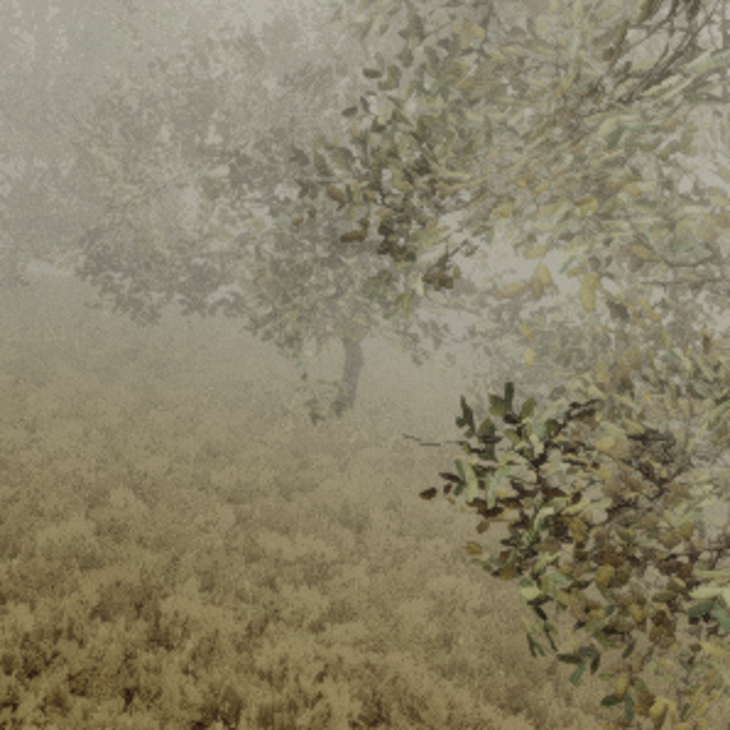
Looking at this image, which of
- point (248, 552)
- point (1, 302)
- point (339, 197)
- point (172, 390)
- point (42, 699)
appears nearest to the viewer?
point (339, 197)

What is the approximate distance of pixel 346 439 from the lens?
53.1 feet

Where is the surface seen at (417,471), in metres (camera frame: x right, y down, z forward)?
(0.93, 2.11, 15.81)

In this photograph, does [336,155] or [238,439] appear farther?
[238,439]

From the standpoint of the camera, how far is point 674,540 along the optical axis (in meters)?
5.56

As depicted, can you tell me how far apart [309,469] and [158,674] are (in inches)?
250

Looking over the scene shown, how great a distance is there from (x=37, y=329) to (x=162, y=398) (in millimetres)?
7134

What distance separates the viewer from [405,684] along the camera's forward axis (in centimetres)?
787

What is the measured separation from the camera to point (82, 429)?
42.3 ft

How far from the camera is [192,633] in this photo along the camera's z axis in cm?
735

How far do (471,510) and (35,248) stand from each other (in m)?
16.2

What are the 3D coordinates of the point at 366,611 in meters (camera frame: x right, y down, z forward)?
(-0.04, 2.78, 8.94)

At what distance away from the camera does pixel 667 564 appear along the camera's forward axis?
540 cm

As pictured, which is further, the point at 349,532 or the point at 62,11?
the point at 62,11

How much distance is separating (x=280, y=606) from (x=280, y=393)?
435 inches

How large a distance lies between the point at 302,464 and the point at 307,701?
751cm

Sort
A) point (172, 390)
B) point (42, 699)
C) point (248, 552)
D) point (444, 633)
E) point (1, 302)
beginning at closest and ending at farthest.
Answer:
point (42, 699), point (444, 633), point (248, 552), point (172, 390), point (1, 302)

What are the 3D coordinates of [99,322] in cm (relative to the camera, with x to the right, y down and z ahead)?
(-854, -135, 2399)

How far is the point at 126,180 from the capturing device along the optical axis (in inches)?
628

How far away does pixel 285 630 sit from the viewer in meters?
8.22

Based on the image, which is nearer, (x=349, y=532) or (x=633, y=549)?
(x=633, y=549)

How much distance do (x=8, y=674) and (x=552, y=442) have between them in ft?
17.9

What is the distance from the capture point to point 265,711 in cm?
708
